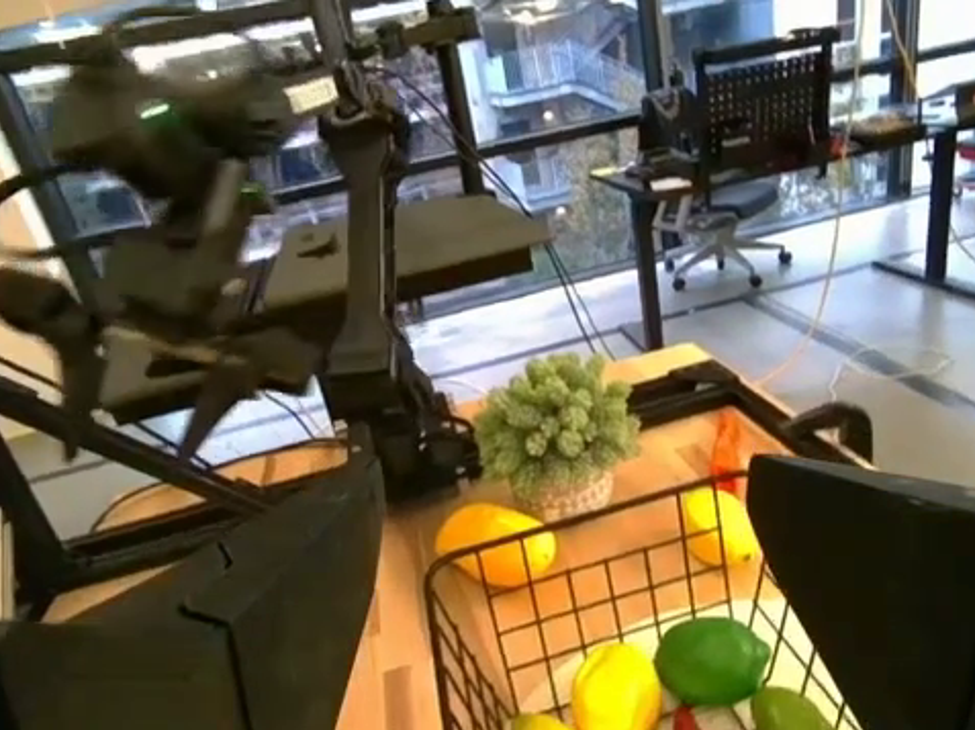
Input: How far apart sideways are the gripper tips and the yellow toy lemon located at (614, 686), and in what direction?
A: right: 51mm B: left: 51mm
Output: A: right: 51mm
Input: Find: distance between gripper tips and the small potted plant.
A: 228mm B: 428mm
Output: B: 428mm
Input: tcp to the yellow toy lemon located at (614, 686) along the approach axis, how far
A: 683mm B: 195mm C: 450mm D: 297mm
Output: B: 195mm
